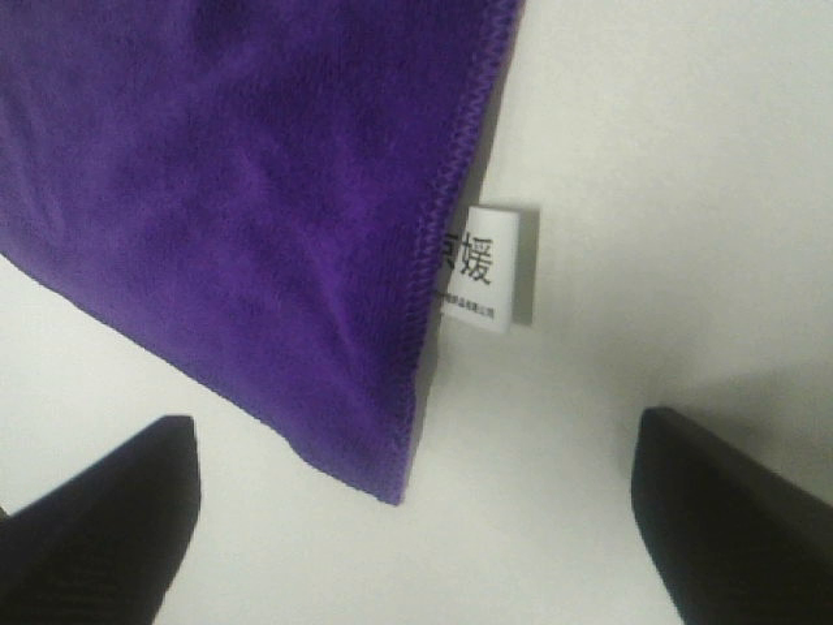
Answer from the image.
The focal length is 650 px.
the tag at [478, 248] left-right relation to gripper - right
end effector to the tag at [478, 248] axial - 1 in
